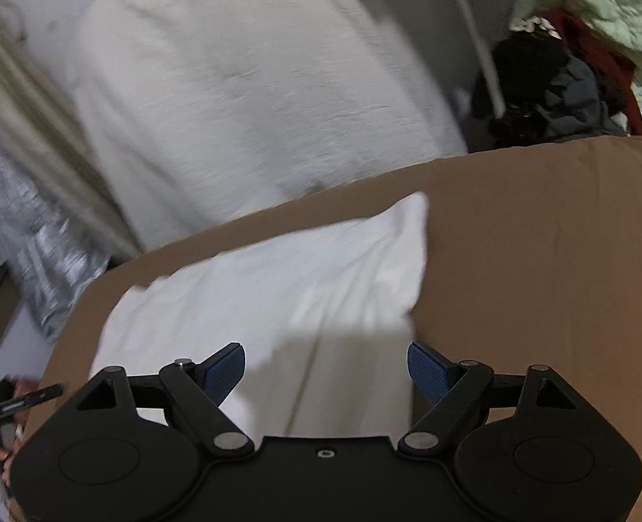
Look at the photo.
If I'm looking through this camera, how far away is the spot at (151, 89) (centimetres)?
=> 42.3 cm, roughly.
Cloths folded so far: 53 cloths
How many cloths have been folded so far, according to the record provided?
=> 53 cloths.
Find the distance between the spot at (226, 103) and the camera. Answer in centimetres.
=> About 43.2 cm.
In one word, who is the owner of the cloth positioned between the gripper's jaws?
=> Unknown.
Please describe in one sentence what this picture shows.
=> A black two-jawed gripper with blue pads is positioned over a white cloth lying on a brown surface, with a large white covering and a pile of assorted fabrics in the background.
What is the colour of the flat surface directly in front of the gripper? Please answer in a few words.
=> Brown.
